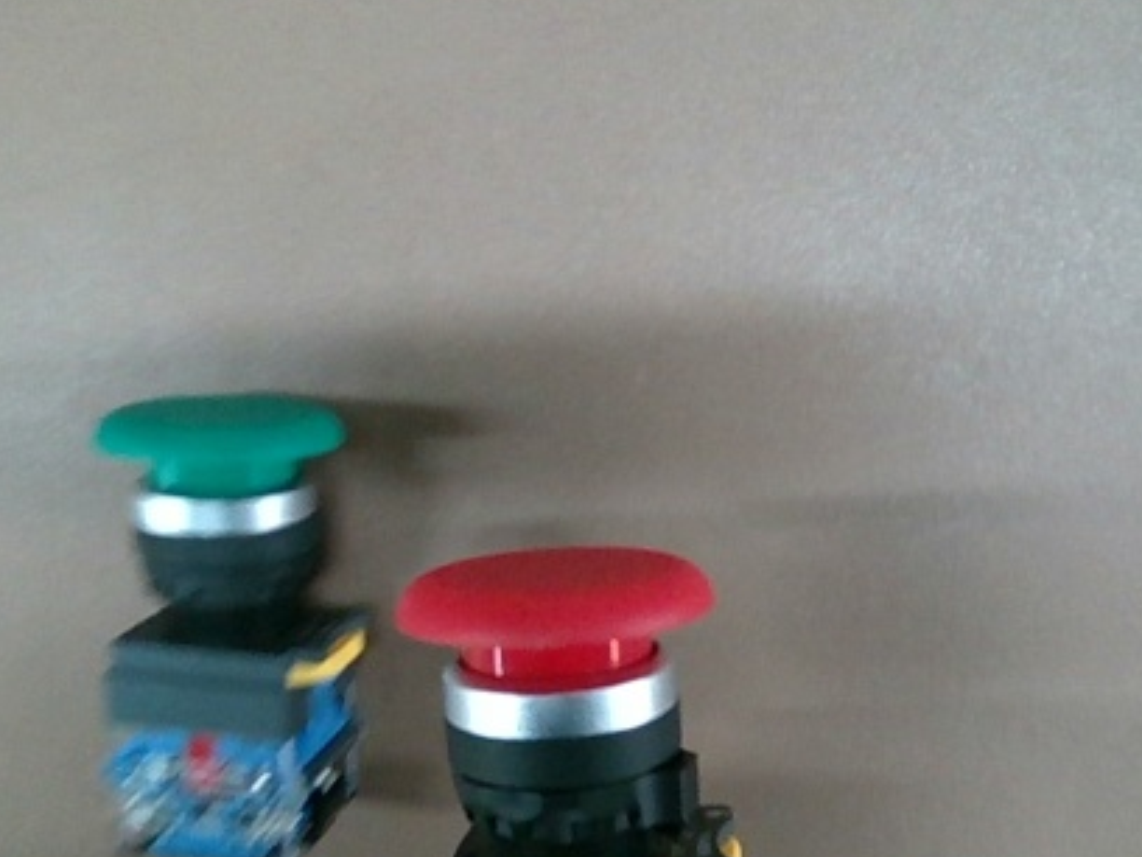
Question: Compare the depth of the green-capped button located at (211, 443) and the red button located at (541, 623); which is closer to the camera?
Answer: The red button

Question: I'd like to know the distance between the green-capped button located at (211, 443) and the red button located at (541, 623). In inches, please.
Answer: 3.1 inches

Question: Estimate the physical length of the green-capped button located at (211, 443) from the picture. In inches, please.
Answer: 1.5 inches

